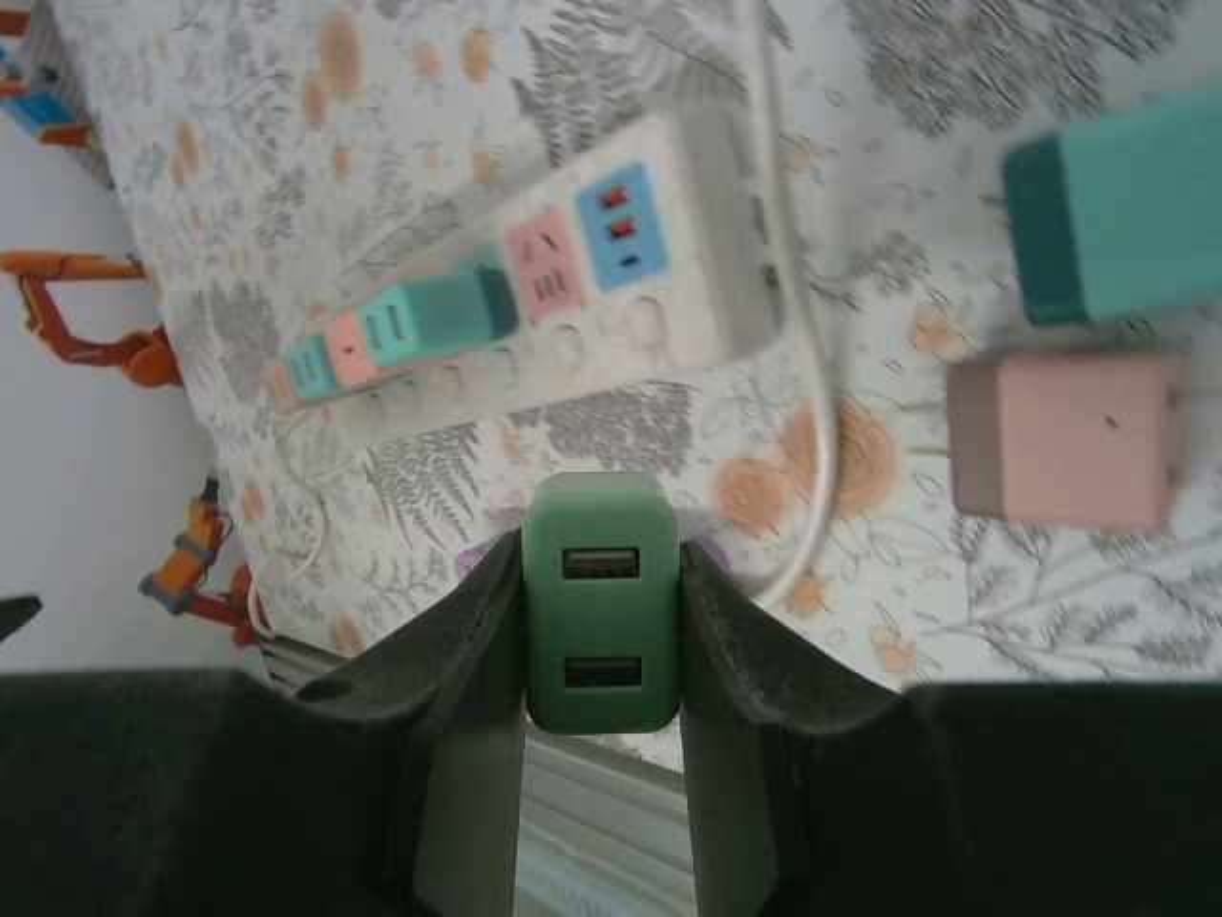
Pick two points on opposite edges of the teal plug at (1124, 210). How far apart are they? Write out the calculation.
True span ~ 3.9 cm
Edges: (1109, 116), (1142, 312)
Apparent span = sqrt((1142 - 1109)**2 + (312 - 116)**2) = 199 px
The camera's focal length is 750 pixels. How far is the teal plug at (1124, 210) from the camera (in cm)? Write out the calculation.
Depth = focal length * true span / apparent span = 750 * 3.9 / 199 = 14.7 cm
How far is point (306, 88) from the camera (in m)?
0.416
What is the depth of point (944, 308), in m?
0.206
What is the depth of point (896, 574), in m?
0.241
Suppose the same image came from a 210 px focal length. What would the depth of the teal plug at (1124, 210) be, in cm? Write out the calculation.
Depth = focal length * true span / apparent span = 210 * 3.9 / 199 = 4.1 cm
